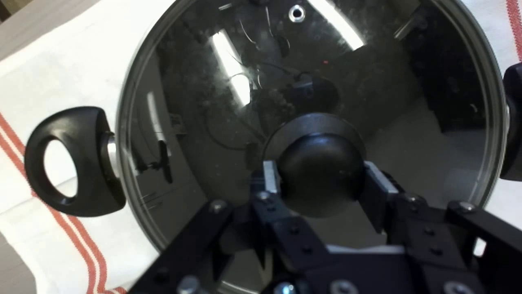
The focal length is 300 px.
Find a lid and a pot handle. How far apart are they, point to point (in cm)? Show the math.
Lid: pixel (387, 102), depth ≈ 19.6 cm
Pot handle: pixel (86, 196), depth ≈ 21.2 cm
Difference in the image plane ≈ 21.6 cm
Depth difference = 21.2 - 19.6 = 1.6 cm
Distance = √(difference in the image plane² + depth difference²) = √(21.6² + 1.6²) = 21.7 cm
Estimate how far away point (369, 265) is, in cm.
9.1
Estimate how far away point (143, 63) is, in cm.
19.0
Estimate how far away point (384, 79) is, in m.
0.19
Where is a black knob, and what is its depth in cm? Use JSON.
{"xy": [322, 157], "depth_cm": 15.2}
